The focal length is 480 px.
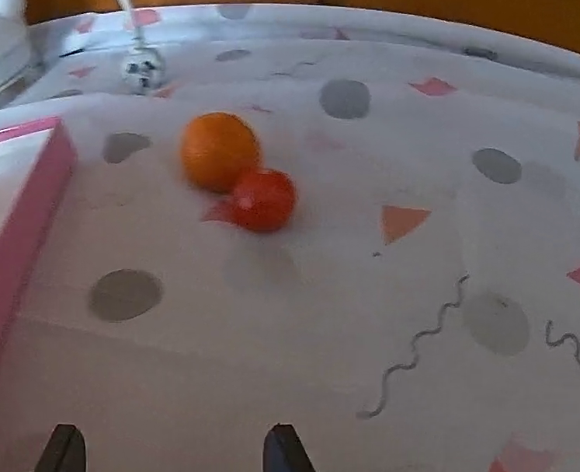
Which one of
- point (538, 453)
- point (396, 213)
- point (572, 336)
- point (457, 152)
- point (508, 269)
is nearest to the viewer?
point (538, 453)

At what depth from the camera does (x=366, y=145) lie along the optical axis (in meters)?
0.27

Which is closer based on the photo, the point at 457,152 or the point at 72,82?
the point at 457,152

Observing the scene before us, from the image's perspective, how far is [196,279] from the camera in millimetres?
192

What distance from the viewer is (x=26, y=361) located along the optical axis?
6.27 inches

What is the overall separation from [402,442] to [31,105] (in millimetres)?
326

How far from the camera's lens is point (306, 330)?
0.575 feet

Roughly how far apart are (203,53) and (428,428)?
34.7cm

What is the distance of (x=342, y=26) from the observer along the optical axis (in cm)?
39.5

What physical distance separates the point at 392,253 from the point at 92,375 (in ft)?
0.44

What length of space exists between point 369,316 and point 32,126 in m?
0.22

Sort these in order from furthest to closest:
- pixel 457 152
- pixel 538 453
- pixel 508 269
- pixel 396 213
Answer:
pixel 457 152, pixel 396 213, pixel 508 269, pixel 538 453

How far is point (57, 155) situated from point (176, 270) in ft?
0.35

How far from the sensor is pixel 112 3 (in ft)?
1.43

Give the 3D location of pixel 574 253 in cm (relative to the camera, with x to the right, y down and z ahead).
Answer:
(14.6, 0.3, 21.2)

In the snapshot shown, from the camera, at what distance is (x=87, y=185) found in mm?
245

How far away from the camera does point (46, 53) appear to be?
43.5 cm

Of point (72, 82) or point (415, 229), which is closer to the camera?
point (415, 229)

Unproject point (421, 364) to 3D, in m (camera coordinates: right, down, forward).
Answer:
(0.049, 0.044, 0.166)

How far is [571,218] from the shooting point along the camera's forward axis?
0.754 feet

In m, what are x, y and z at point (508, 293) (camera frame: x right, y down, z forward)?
(0.097, 0.021, 0.193)

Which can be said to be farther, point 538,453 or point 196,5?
point 196,5

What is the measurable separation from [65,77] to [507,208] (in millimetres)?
367
